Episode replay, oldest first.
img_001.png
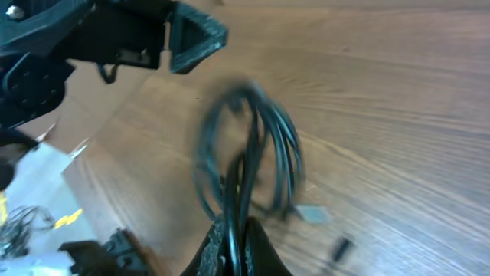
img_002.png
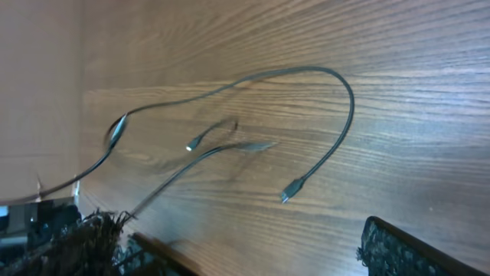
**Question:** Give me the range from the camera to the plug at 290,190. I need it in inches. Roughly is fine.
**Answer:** Around 14 inches

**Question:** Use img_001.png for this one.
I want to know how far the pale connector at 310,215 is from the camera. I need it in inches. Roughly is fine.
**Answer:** Around 15 inches

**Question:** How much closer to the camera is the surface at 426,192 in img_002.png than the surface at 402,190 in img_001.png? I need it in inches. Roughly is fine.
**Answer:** 4 inches

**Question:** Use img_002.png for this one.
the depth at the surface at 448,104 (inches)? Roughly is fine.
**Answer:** Around 10 inches

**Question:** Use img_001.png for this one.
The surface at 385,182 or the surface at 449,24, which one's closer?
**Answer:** The surface at 385,182

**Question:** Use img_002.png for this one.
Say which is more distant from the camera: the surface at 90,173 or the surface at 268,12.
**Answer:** The surface at 90,173

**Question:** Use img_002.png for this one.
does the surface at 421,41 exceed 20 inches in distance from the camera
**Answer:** No

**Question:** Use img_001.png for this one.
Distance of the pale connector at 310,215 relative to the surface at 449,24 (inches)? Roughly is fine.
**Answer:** Around 18 inches

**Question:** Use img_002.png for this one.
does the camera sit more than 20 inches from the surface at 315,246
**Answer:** No

